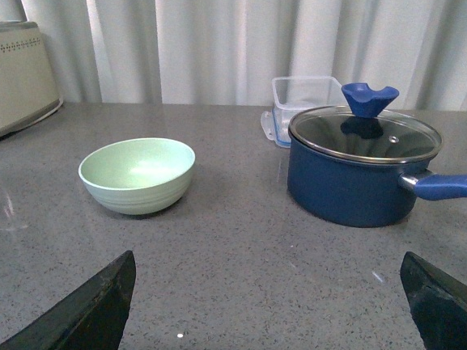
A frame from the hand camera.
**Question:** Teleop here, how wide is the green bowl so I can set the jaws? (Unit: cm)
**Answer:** 12.1 centimetres

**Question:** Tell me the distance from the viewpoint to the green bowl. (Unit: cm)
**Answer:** 43.4 centimetres

